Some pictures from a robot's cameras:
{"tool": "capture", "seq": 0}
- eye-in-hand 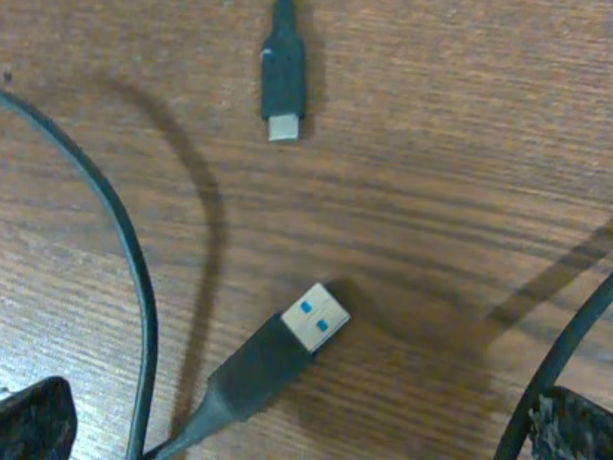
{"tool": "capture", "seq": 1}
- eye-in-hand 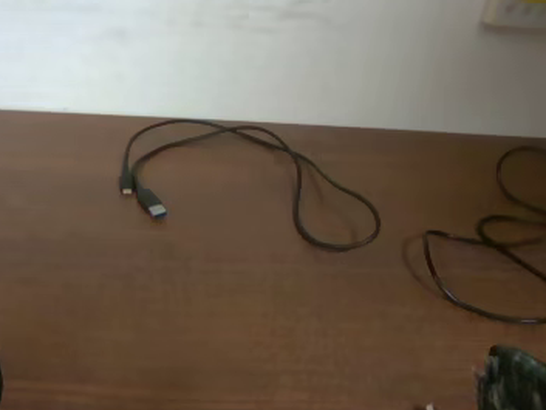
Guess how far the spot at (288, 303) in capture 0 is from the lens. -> 131 mm
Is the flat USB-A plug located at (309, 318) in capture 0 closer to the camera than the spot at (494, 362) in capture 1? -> no
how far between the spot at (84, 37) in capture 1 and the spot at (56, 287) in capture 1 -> 328 mm
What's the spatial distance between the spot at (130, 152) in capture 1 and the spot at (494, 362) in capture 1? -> 480 mm
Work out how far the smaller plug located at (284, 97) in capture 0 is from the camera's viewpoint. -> 140 mm
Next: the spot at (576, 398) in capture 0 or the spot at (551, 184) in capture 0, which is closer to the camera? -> the spot at (576, 398) in capture 0
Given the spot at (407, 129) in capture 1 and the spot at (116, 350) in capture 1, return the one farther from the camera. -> the spot at (407, 129) in capture 1
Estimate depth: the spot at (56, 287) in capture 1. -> 347 mm
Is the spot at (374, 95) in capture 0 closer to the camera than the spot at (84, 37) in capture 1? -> yes
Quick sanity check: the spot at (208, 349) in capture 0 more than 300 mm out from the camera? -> no
